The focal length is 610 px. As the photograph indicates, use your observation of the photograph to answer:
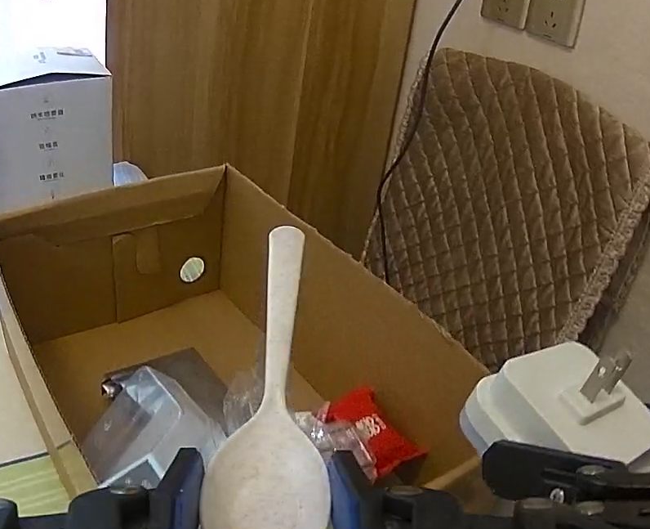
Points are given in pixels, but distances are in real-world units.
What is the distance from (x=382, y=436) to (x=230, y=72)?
0.60m

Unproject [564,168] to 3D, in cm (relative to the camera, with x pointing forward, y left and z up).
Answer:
(70.1, -29.4, 12.1)

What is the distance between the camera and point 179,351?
1.455ft

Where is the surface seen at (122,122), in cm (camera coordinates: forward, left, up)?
(74.9, 26.0, 18.9)

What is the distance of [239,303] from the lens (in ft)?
1.77

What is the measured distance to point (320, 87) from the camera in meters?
0.91

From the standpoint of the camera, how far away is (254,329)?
1.719 ft

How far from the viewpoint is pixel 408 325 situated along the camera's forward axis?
0.36 meters

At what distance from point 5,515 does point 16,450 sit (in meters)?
0.35

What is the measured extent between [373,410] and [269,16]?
60.5cm

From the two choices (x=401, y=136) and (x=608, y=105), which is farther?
(x=401, y=136)

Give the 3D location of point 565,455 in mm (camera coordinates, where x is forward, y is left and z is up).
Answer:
(158, -69, -52)

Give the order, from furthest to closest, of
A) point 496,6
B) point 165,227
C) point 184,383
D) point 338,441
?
point 496,6, point 165,227, point 184,383, point 338,441

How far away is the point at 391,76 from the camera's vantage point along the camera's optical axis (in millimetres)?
974

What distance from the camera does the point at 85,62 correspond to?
55.1 centimetres

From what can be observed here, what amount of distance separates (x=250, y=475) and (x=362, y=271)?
0.839 ft

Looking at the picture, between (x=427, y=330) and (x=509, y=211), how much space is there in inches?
18.77

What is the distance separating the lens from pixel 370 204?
3.618ft

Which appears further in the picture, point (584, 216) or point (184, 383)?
point (584, 216)

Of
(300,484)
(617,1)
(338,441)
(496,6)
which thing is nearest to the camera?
(300,484)

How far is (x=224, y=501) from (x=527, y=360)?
11.3 centimetres

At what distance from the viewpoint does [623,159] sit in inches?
24.73

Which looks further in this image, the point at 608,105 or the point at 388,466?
the point at 608,105
